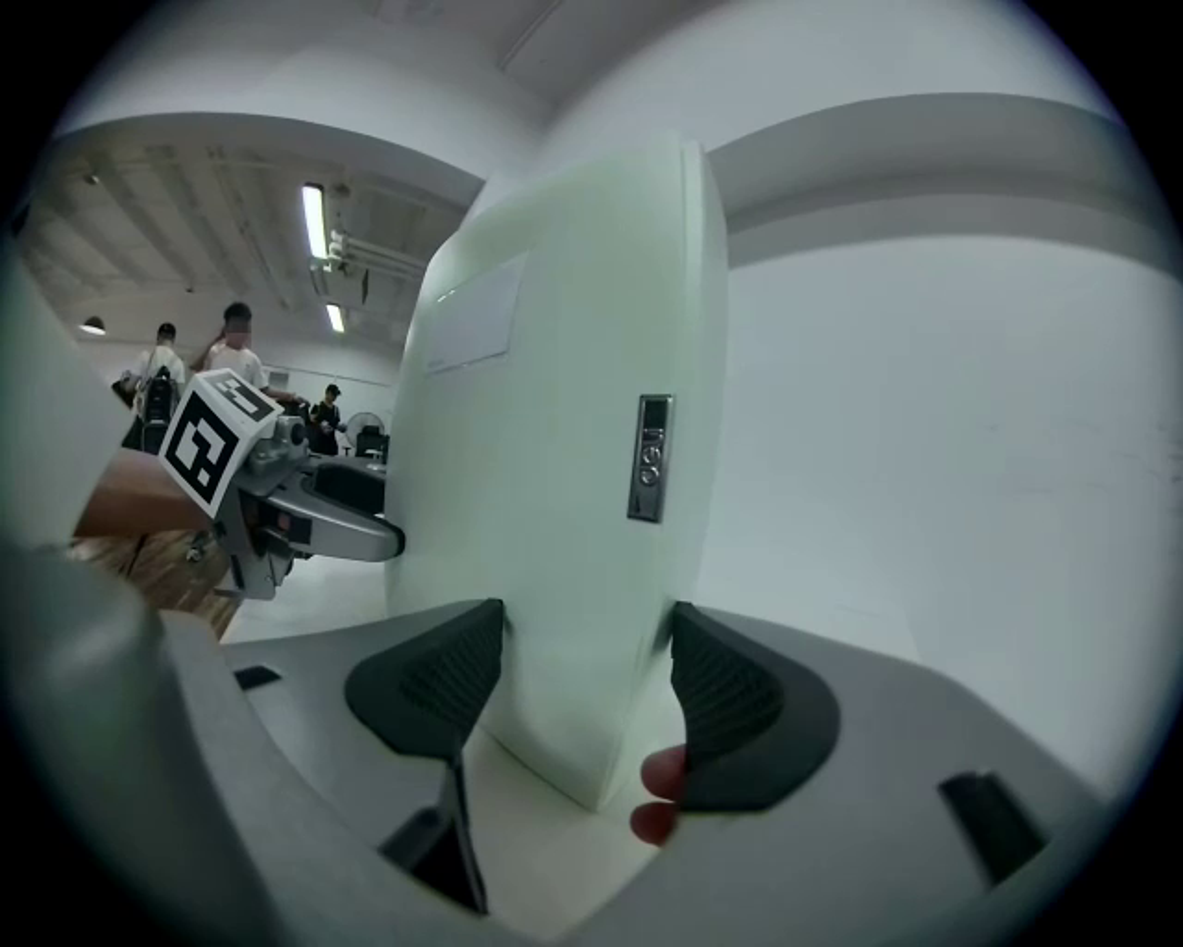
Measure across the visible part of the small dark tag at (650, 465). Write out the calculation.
Real size ~ 3.6 cm
Opposite edges: (644, 520), (658, 395)
Size in the image = sqrt((658 - 644)**2 + (520 - 395)**2) = 126 px
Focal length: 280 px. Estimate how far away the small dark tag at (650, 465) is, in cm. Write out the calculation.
Distance = focal length * real size / size in the image = 280 * 3.6 / 126 = 8.0 cm
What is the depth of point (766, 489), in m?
0.399
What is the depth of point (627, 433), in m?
0.083
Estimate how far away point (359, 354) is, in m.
4.928
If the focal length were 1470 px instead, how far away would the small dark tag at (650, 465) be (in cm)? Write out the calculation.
Distance = focal length * real size / size in the image = 1470 * 3.6 / 126 = 42.0 cm
